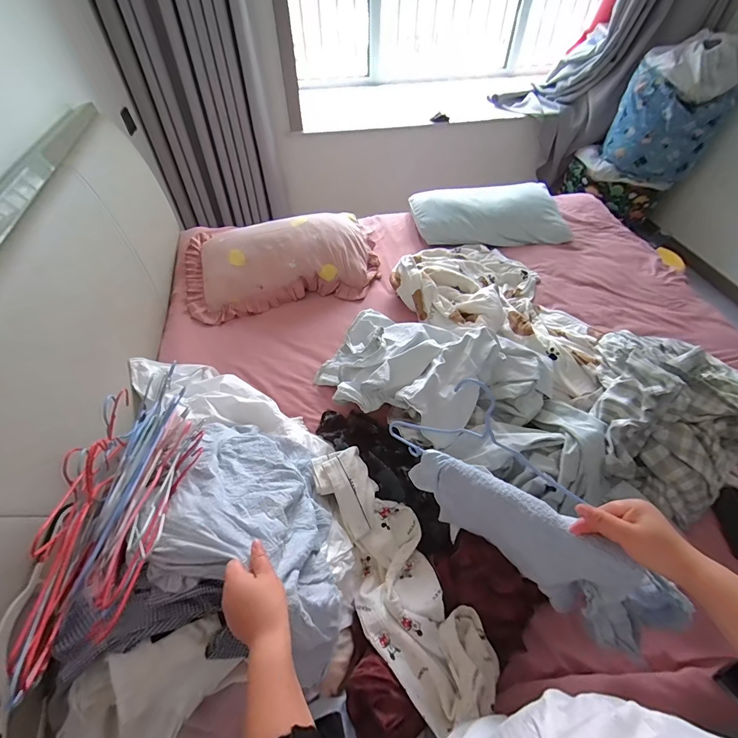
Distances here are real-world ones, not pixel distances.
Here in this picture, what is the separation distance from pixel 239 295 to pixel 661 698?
57.14 inches

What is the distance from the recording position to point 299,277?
1342 millimetres

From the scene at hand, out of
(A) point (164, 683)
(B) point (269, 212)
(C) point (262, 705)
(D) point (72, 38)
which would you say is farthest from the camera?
(B) point (269, 212)

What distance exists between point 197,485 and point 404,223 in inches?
58.96

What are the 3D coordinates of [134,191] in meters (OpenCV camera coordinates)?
(-0.885, -0.669, 1.404)

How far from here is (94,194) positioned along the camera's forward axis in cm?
103.9

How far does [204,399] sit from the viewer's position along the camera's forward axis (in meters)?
0.98

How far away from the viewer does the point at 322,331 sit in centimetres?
129.5

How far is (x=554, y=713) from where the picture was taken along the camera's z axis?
0.36 m

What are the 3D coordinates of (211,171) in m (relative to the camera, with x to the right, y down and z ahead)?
(-0.892, -1.116, 2.102)

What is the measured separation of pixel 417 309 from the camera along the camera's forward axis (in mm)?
1275

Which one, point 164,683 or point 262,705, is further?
point 164,683

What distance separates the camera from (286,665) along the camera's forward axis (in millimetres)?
395

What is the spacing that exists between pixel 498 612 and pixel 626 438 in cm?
48.7

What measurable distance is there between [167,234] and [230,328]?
0.64 metres

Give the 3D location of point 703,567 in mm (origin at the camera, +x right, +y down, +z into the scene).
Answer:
(359, 214, 400)

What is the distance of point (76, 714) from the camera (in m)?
0.55

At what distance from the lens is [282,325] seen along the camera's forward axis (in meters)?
1.30

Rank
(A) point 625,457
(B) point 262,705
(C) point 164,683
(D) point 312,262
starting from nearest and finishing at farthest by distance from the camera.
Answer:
(B) point 262,705 → (C) point 164,683 → (A) point 625,457 → (D) point 312,262

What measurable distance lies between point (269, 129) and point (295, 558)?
219.9 centimetres

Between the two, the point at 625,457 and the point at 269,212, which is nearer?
the point at 625,457

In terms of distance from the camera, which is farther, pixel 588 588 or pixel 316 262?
pixel 316 262

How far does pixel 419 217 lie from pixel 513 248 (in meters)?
0.43
